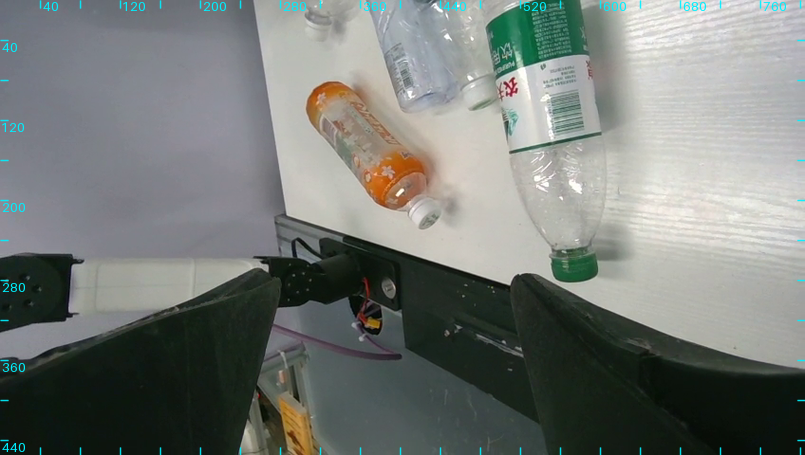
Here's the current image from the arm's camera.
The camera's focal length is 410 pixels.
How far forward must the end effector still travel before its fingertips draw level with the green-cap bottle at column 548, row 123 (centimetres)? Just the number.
13.9
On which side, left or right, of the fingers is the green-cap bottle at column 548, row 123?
right
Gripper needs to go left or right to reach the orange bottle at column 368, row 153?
left
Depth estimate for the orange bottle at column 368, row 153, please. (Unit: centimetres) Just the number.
43.2
